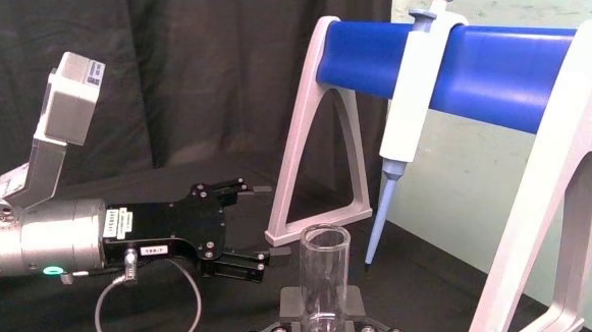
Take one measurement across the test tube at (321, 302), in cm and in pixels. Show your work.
True span: about 1.5 cm
Edge pixels: (302, 302), (344, 302)
Span in pixels = 344 - 302 = 42 px
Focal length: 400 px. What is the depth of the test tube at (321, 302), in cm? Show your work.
Distance from the camera = focal length * true span / span in pixels = 400 * 1.5 / 42 = 14.3 cm
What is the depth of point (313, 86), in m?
0.469
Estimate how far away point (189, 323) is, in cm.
39.0
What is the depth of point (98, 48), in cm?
64.0
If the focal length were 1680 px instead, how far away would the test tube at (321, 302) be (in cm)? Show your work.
Distance from the camera = focal length * true span / span in pixels = 1680 * 1.5 / 42 = 60.0 cm
